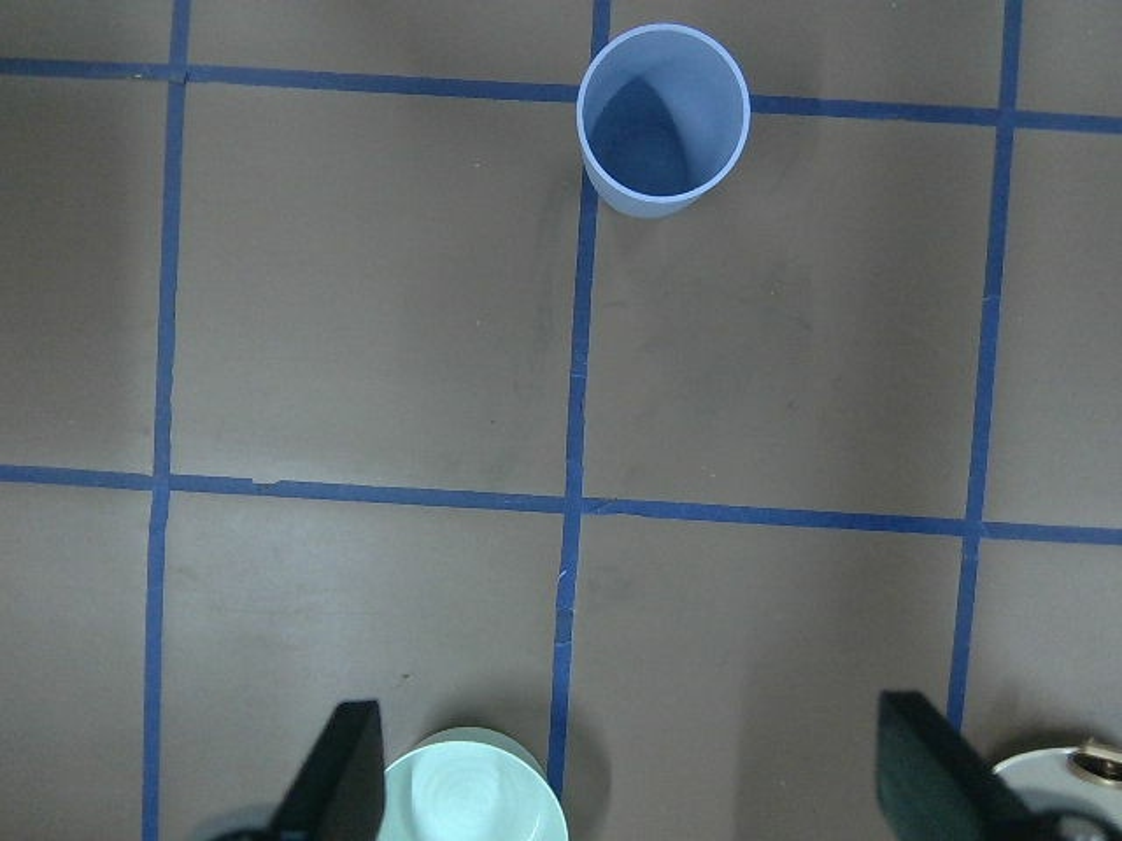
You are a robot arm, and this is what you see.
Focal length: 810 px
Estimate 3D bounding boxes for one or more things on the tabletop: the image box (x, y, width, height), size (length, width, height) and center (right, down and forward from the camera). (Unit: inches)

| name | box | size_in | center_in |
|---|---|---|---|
| light blue cup | [577, 23, 173, 194] | [3.3, 2.9, 4.0] | [1.9, -5.5, 16.3] |

